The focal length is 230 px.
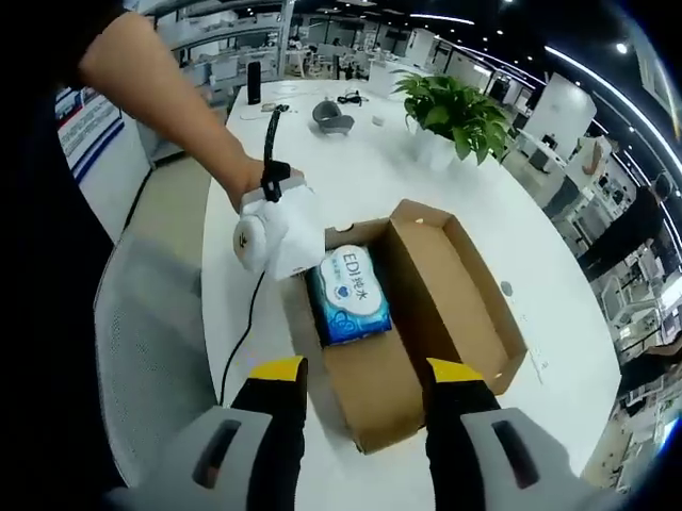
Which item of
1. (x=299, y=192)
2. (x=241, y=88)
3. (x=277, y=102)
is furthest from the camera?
(x=241, y=88)

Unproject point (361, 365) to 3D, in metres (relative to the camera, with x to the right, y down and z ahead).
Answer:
(0.005, 0.151, 0.298)

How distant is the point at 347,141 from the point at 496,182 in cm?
58.4

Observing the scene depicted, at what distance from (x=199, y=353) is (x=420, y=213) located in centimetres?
42.5

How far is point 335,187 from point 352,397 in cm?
43.0

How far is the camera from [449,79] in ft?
1.39

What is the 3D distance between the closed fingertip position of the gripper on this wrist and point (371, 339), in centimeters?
20.6

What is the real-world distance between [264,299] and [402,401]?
0.852 feet

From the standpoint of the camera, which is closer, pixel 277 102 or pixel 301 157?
pixel 301 157

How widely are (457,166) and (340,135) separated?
428 millimetres

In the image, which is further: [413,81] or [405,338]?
[413,81]

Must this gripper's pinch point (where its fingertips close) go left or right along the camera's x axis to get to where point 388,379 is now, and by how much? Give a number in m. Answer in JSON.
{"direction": "right", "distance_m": 0.032}

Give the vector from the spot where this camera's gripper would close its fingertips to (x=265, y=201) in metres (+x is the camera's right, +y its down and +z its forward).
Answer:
(-0.085, -0.103, 0.038)

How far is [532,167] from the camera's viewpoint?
3.16 metres

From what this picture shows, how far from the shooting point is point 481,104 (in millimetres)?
428

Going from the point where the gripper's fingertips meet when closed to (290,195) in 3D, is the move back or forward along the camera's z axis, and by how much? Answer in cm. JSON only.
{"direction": "forward", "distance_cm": 4.7}

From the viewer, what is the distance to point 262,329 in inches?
11.84

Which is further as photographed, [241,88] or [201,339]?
[241,88]

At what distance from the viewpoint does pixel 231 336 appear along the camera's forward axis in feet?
0.93

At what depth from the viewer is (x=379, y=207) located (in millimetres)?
492

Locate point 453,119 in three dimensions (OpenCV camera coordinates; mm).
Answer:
(250, -371, 468)

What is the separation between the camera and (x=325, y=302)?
0.950 feet

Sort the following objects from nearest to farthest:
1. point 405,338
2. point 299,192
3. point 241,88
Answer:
point 299,192
point 405,338
point 241,88

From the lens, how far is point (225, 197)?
42.6 cm

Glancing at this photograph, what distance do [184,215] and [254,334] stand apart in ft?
5.32

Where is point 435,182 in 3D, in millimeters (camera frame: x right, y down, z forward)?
(224, -227, 601)

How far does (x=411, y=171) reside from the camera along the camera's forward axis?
0.61 meters
